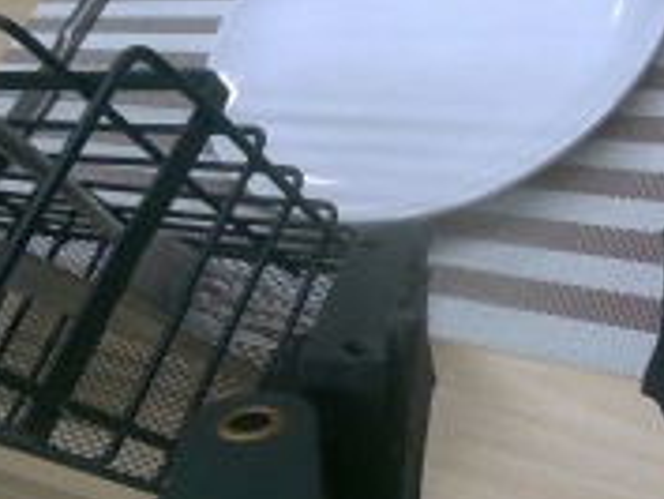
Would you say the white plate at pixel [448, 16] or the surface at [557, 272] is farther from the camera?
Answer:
the white plate at pixel [448, 16]
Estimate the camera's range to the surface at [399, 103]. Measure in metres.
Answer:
roughly 0.320 m
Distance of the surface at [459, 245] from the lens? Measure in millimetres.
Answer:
roughly 280 mm
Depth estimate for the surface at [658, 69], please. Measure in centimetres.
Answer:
roughly 27.6 cm
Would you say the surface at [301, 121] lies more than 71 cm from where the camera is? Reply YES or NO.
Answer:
NO
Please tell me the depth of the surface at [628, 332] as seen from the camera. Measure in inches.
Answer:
roughly 9.3 in
